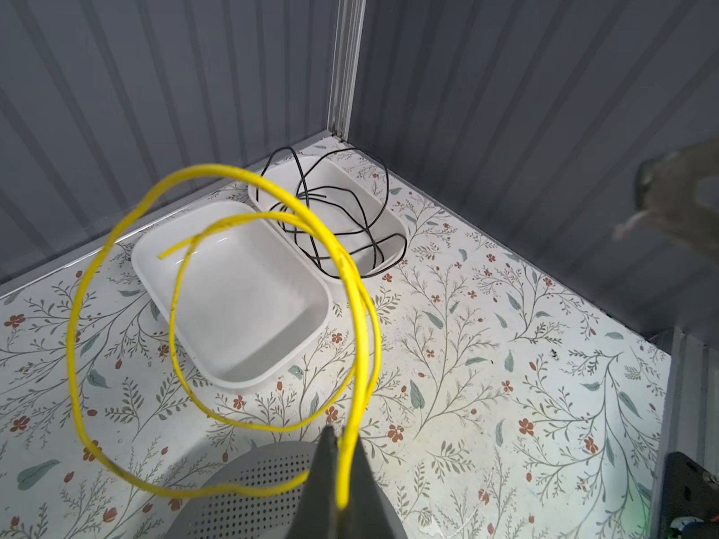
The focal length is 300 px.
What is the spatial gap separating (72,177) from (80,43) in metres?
0.155

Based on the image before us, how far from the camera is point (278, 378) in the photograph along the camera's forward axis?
0.358 metres

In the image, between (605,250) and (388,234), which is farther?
(605,250)

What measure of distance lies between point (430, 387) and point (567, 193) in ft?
1.235

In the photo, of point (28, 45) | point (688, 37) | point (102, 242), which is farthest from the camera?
point (102, 242)

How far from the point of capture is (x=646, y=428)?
1.347ft

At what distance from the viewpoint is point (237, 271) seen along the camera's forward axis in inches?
17.02

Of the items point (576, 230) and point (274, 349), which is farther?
point (576, 230)

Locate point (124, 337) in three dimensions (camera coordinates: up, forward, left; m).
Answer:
(-0.078, 0.351, 0.289)

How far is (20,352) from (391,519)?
0.434 metres

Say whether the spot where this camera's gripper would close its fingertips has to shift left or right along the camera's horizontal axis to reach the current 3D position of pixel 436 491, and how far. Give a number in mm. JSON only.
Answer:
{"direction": "right", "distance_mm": 87}

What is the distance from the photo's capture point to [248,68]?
0.491 m

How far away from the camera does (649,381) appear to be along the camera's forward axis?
452mm

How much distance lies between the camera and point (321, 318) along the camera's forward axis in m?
0.359

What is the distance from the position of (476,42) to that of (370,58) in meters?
0.215

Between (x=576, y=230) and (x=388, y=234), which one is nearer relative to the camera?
(x=388, y=234)

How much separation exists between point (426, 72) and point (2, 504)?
0.757 meters

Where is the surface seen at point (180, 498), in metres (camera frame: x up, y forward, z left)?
(-0.205, 0.277, 0.172)

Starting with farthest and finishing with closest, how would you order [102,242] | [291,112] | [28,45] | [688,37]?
[291,112] → [102,242] → [688,37] → [28,45]

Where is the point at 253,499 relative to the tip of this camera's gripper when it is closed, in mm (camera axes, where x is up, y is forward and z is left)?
(-123, 145, 79)

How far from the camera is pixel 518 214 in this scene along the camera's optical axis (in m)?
0.587

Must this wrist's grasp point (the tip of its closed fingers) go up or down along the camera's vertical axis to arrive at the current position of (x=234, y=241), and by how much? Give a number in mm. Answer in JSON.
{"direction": "up", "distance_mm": 91}

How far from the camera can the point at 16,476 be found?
0.261 meters

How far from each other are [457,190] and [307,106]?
0.359 meters

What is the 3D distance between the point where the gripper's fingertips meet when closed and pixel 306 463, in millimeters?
199

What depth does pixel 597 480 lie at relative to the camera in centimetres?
36.2

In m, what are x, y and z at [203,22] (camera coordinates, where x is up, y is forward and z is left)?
(0.319, 0.403, 0.216)
